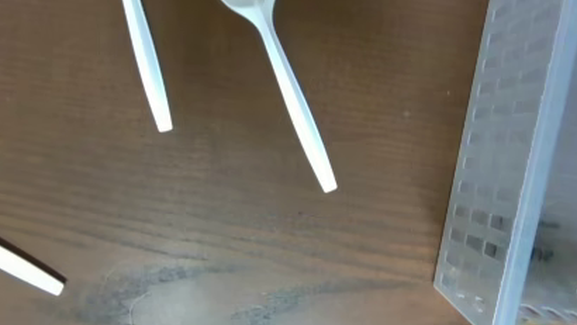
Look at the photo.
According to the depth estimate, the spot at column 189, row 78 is 259 mm from the camera.
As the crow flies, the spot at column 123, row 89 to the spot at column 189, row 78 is 38 mm.
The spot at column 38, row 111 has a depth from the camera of 249 mm.
